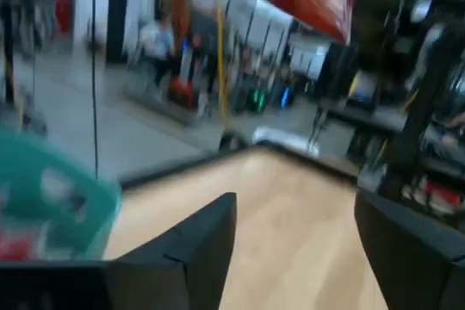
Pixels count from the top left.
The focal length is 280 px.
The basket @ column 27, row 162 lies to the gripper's left.
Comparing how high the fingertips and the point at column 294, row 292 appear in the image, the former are higher.
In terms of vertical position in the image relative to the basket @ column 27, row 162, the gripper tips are further down.
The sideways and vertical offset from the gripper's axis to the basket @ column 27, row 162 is 221 mm to the left and 30 mm down.
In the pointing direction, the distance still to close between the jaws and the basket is 127 mm.
